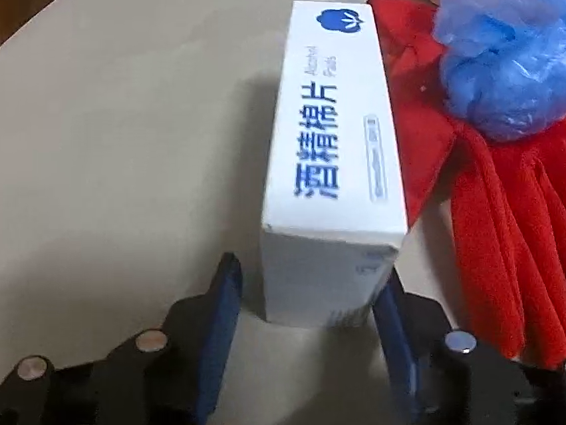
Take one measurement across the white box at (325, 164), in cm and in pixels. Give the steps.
True size ≈ 3.0 cm
Edges: (269, 161), (399, 169)
Size in pixels = sqrt((399 - 269)^2 + (169 - 161)^2) = 130 px
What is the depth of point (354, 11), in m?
0.14
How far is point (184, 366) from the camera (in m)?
0.07
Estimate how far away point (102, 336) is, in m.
0.11
